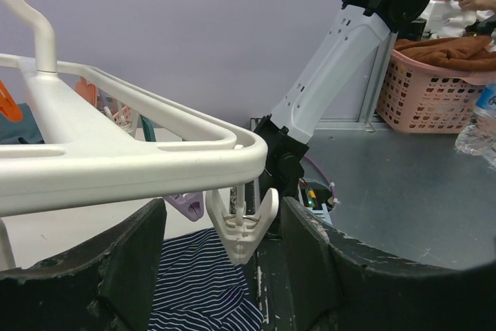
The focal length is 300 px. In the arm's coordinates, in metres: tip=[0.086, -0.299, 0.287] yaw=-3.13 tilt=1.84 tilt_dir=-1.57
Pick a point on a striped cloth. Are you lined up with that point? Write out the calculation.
Striped cloth: pixel (200, 301)
Where the gripper would land if lowered straight down: (222, 203)
Error right in the image ≈ -0.045 m
Error up in the image ≈ 0.106 m, ignoring height (the point only appears below the landing spot because of the viewpoint)
Image right, in the arm's axes = (cos(yaw), sin(yaw)) = (cos(-3.13), sin(-3.13)) = (-1.000, -0.012)
Image up, in the arm's axes = (-sin(yaw), cos(yaw)) = (0.012, -1.000)
Move = error right × image right + error up × image up = -0.045 × (-1.000, -0.012) + 0.106 × (0.012, -1.000) = (0.046, -0.105) m
Target = tip + move = (0.086, -0.299) + (0.046, -0.105) = (0.132, -0.404) m
Distance to move = √(0.046² + (-0.105)²) = 0.115 m
Lined up (within 0.02 m)? 0.115 ≥ 0.02, so no
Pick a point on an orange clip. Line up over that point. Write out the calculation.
Orange clip: pixel (1, 99)
Where the gripper would land if lowered straight down: (222, 203)
Error right in the image ≈ -0.249 m
Error up in the image ≈ 0.203 m
Image right, in the arm's axes = (cos(yaw), sin(yaw)) = (cos(-3.13), sin(-3.13)) = (-1.000, -0.012)
Image up, in the arm's axes = (-sin(yaw), cos(yaw)) = (0.012, -1.000)
Move = error right × image right + error up × image up = -0.249 × (-1.000, -0.012) + 0.203 × (0.012, -1.000) = (0.251, -0.200) m
Target = tip + move = (0.086, -0.299) + (0.251, -0.200) = (0.337, -0.499) m
Distance to move = √(0.251² + (-0.200)²) = 0.321 m
Lined up before moving (within 0.02 m)? 0.321 ≥ 0.02, so no
